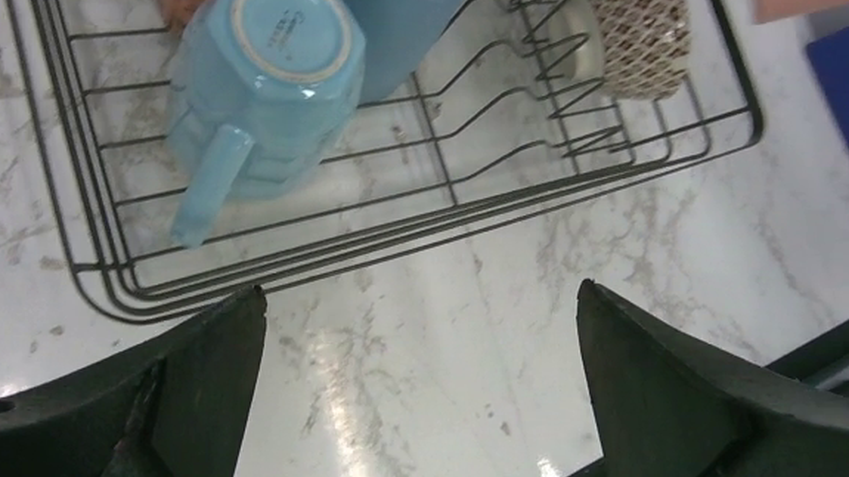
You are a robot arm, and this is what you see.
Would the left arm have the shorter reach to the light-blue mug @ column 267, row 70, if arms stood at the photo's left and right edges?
Yes.

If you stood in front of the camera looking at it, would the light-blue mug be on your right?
Yes.

